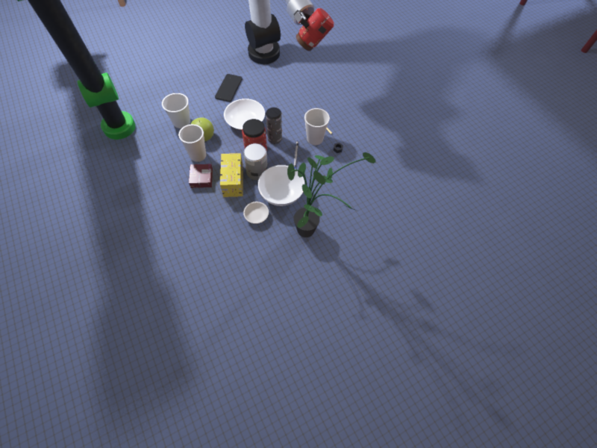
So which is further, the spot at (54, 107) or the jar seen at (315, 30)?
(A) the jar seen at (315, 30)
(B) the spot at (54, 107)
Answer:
B
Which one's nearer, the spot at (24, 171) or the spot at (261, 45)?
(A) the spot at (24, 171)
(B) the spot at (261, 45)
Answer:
A
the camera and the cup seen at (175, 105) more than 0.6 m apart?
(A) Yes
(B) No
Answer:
A
